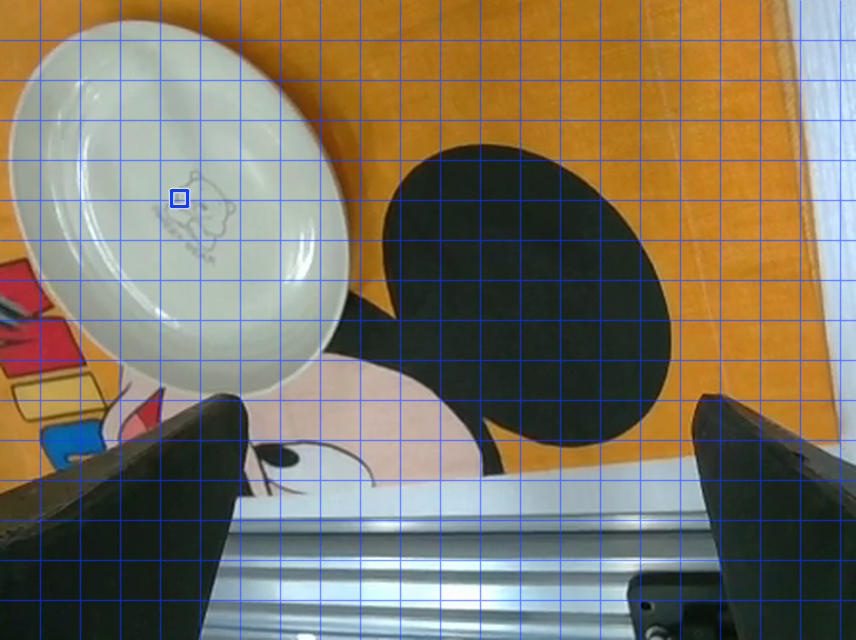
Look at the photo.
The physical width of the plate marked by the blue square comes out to 198 millimeters.
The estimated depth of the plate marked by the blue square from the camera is 400 millimeters.
